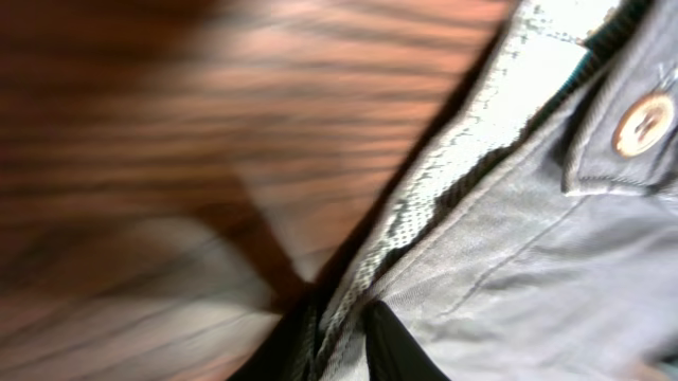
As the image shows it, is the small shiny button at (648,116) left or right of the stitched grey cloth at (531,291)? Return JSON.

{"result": "right"}

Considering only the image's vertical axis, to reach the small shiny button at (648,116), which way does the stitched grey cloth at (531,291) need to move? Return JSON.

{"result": "up"}

